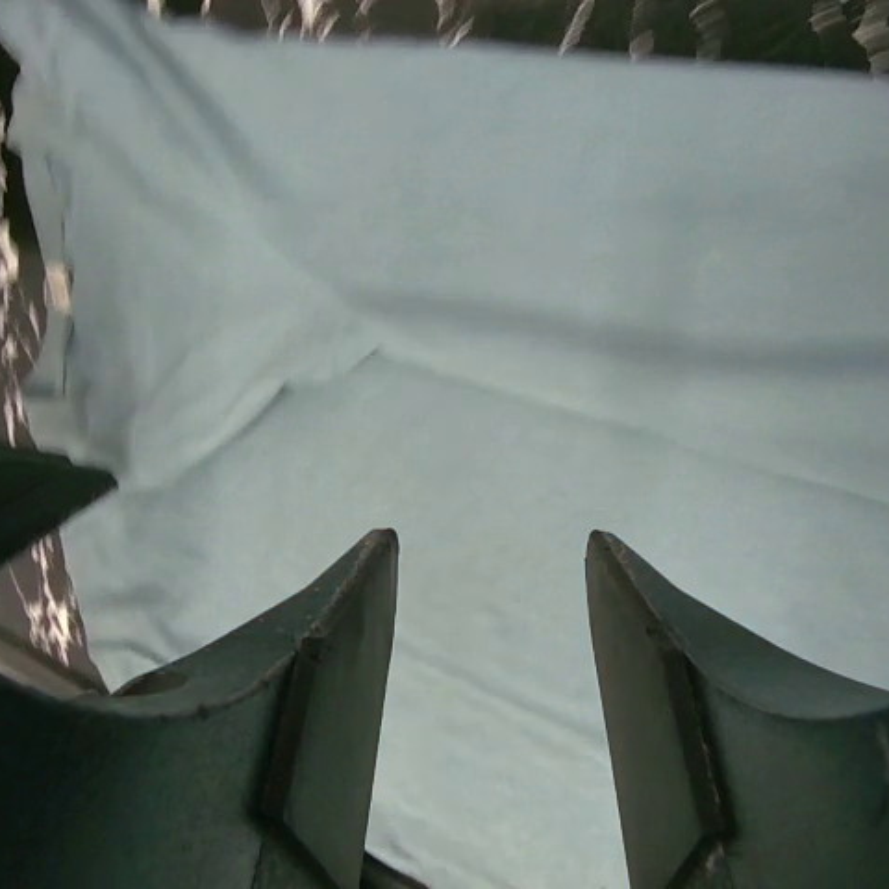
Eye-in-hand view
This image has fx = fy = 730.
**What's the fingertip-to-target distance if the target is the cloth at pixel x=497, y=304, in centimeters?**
15.2

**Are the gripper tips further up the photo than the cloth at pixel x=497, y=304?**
no

